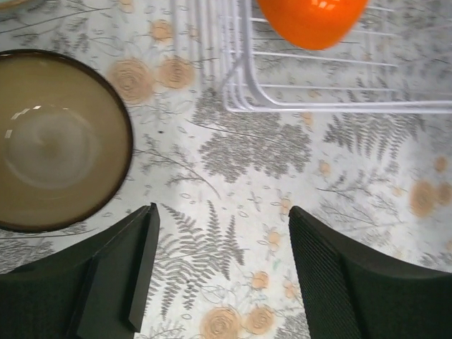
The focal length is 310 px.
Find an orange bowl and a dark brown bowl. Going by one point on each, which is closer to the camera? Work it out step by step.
Orange bowl: pixel (312, 19), depth: about 26.3 cm
Dark brown bowl: pixel (51, 56), depth: about 19.0 cm
Depths: 19.0 < 26.3
Closer: dark brown bowl
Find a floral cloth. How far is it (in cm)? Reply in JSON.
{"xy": [411, 180], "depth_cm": 37.6}
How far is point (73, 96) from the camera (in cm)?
21.8
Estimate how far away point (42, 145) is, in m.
0.231
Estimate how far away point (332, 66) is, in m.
0.337
